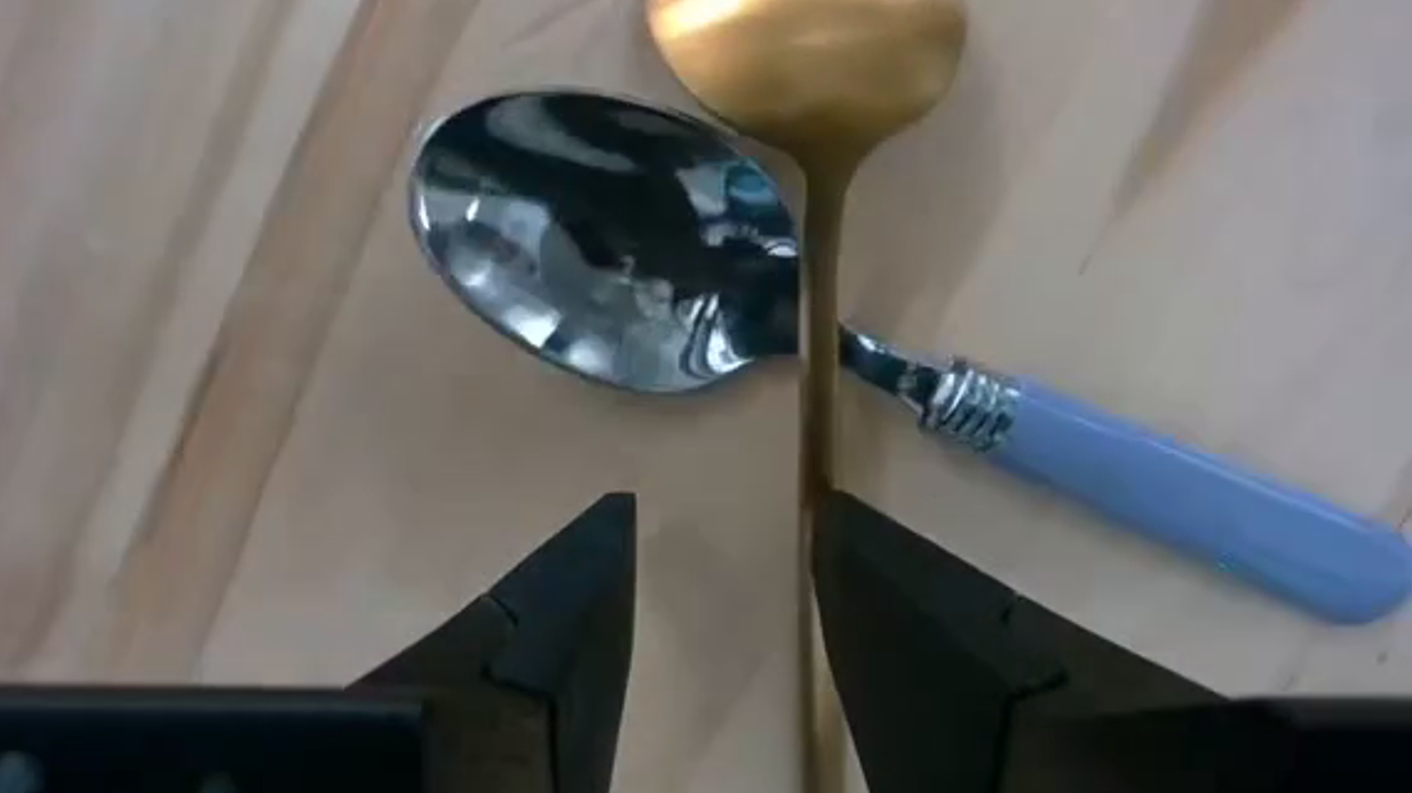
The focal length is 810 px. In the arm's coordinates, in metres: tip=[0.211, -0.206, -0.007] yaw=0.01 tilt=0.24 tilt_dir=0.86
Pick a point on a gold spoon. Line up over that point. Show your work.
Gold spoon: pixel (811, 26)
Spot straight below the gripper: (727, 516)
Offset right in the picture ~ 0.007 m
Offset up in the picture ~ 0.064 m
Picture right, in the arm's axes = (cos(yaw), sin(yaw)) = (cos(0.01), sin(0.01)) = (1.000, 0.010)
Picture up, in the arm's axes = (-sin(yaw), cos(yaw)) = (-0.010, 1.000)
Move = offset right * picture right + offset up * picture up = 0.007 * (1.000, 0.010) + 0.064 * (-0.010, 1.000) = (0.006, 0.064) m
Target = tip + move = (0.211, -0.206) + (0.006, 0.064) = (0.217, -0.142) m
Distance to move = sqrt(0.006**2 + 0.064**2) = 0.064 m
Lined up before the move (within 0.02 m)? 0.064 >= 0.02, so no
